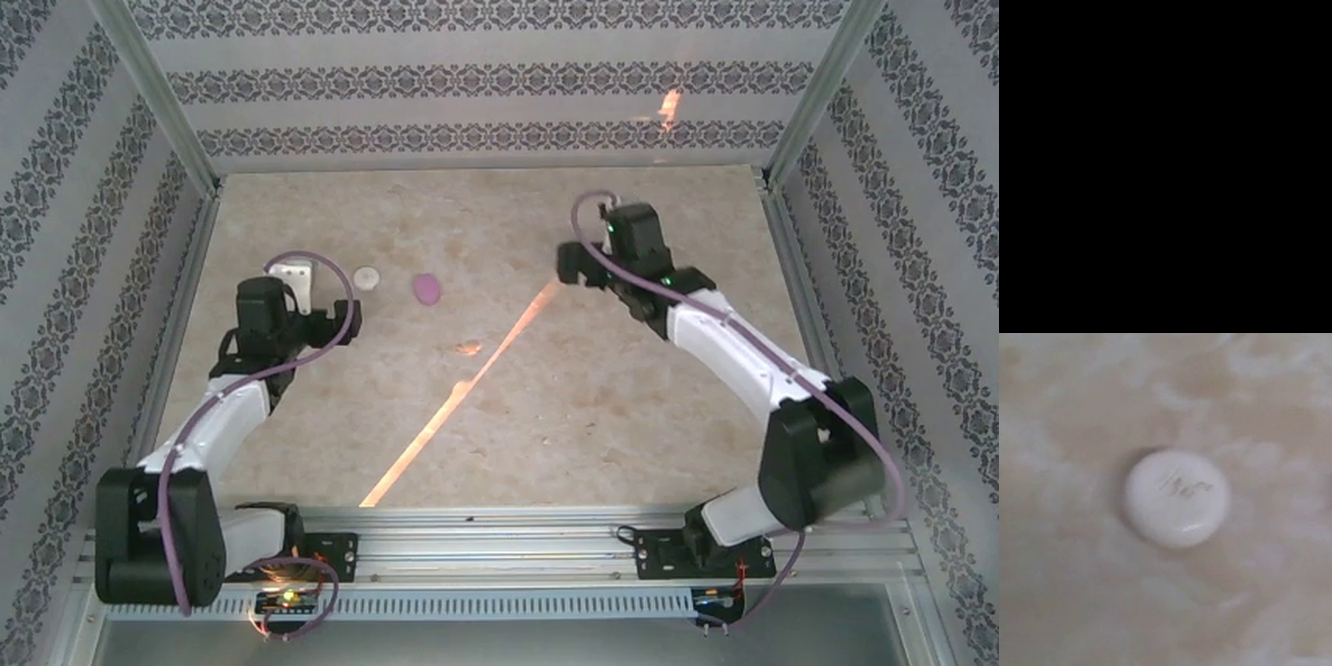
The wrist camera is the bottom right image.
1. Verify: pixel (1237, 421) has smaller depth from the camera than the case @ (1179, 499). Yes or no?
No.
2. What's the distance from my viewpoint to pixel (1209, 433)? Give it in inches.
Approx. 12.7 in.
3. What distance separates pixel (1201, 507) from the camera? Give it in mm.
Approx. 276 mm.
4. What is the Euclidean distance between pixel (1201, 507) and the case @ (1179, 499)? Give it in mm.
Approx. 10 mm.
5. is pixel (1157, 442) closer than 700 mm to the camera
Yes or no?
Yes.
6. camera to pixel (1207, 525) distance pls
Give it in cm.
Approx. 27.4 cm.
